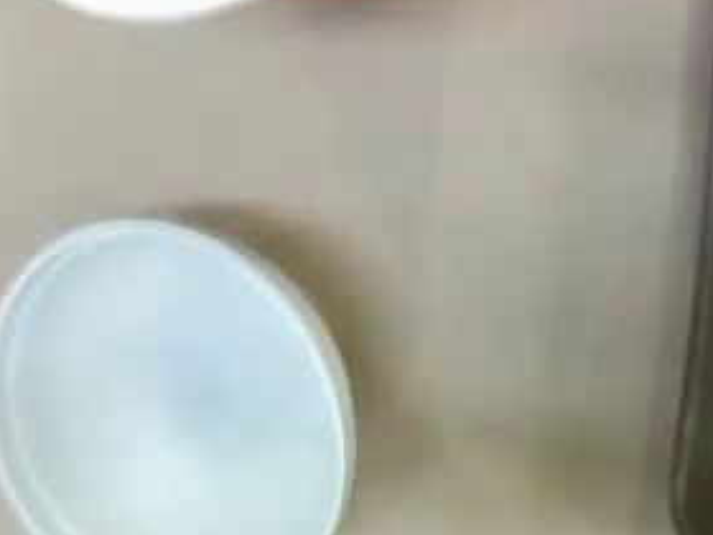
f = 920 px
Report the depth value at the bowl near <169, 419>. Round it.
The depth of the bowl near <169, 419> is 12 inches.

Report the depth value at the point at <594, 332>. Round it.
The depth of the point at <594, 332> is 10 inches.

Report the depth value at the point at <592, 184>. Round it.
The depth of the point at <592, 184> is 10 inches.

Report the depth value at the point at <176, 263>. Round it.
The depth of the point at <176, 263> is 11 inches.

